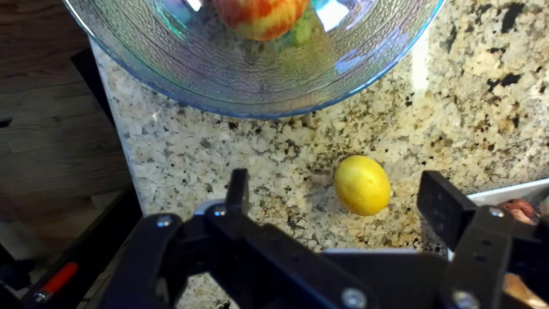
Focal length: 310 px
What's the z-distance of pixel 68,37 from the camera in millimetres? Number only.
1172
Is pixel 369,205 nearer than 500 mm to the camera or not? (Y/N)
Y.
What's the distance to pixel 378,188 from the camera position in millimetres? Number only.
313
